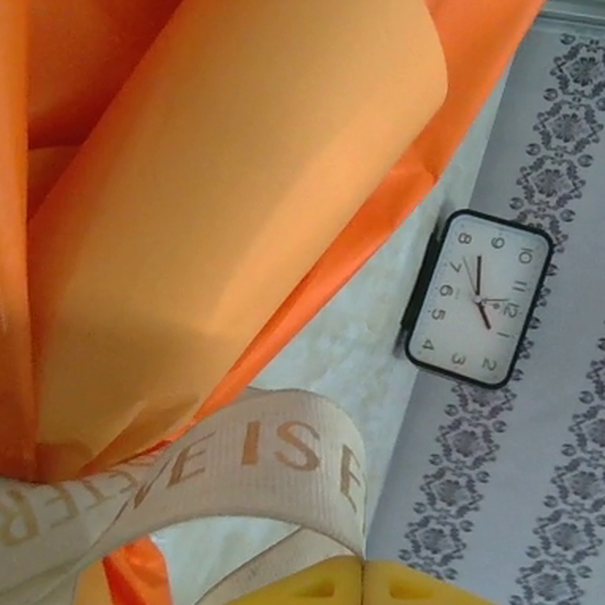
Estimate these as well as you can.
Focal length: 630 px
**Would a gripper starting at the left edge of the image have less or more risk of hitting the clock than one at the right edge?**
Less

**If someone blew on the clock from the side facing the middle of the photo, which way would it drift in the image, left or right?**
Right

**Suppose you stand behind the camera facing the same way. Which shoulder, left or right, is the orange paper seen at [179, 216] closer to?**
Left

